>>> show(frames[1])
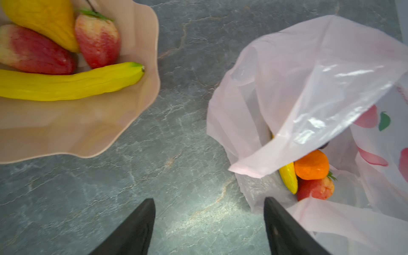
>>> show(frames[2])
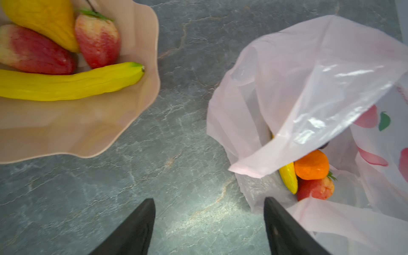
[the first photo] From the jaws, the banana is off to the right as seen in the photo.
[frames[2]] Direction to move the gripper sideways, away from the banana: left.
